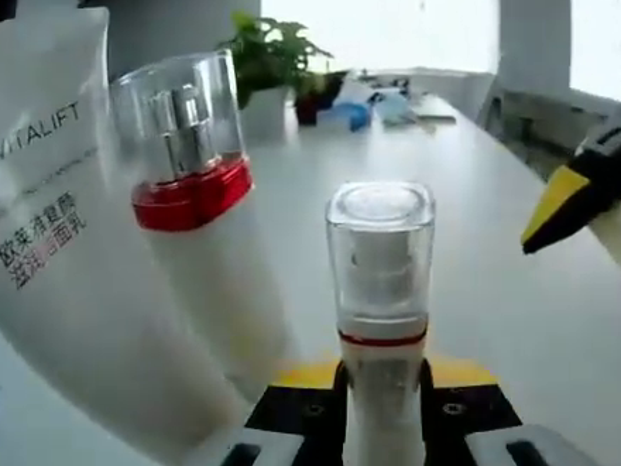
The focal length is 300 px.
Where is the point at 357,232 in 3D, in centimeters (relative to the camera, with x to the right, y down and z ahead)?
(1.2, 0.0, 7.2)

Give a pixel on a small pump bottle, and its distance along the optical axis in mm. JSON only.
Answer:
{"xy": [381, 293], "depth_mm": 76}

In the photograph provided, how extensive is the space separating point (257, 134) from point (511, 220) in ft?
2.18

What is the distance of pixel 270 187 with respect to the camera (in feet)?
1.44

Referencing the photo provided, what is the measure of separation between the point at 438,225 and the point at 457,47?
2.07 metres

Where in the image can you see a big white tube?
(47,250)

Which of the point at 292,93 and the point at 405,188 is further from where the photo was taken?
the point at 292,93

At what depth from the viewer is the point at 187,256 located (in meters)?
0.08

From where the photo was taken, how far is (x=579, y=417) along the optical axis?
0.09 m

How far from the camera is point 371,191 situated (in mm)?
81

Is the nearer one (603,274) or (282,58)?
(603,274)

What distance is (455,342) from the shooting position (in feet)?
0.54

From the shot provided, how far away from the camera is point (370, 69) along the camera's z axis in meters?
1.88

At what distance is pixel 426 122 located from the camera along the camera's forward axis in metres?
0.75

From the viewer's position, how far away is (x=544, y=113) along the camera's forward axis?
138.3 cm

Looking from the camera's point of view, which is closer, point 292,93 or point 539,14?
point 292,93

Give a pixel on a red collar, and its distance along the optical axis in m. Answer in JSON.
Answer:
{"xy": [194, 198], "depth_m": 0.084}

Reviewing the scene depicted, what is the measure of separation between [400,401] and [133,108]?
13.4 cm

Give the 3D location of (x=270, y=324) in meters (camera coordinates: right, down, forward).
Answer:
(-0.017, 0.036, 0.116)

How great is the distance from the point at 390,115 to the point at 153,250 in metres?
0.78
